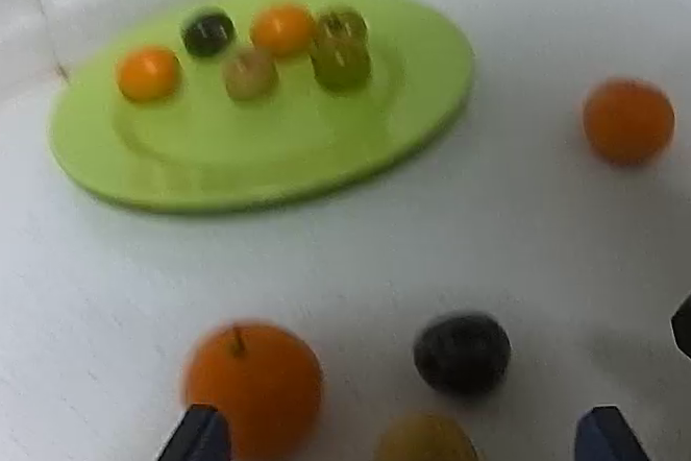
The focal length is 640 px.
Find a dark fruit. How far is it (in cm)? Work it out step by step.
Position in the image: (464, 350)
Opposite edges: (414, 355), (510, 355)
Apparent size = 510 - 414 = 96 px
Real size: about 2.7 cm
Distance = focal length * real size / apparent size = 640 * 2.7 / 96 = 18.0 cm
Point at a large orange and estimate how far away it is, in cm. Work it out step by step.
Position in the image: (255, 373)
Opposite edges: (211, 334), (304, 439)
Apparent size = sqrt((304 - 211)^2 + (439 - 334)^2) = 140 px
Real size: about 3.8 cm
Distance = focal length * real size / apparent size = 640 * 3.8 / 140 = 17.4 cm
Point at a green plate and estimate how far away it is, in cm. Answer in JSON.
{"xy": [198, 148], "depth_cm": 28.3}
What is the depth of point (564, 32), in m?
0.37
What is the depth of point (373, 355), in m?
0.20
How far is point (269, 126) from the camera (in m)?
0.29
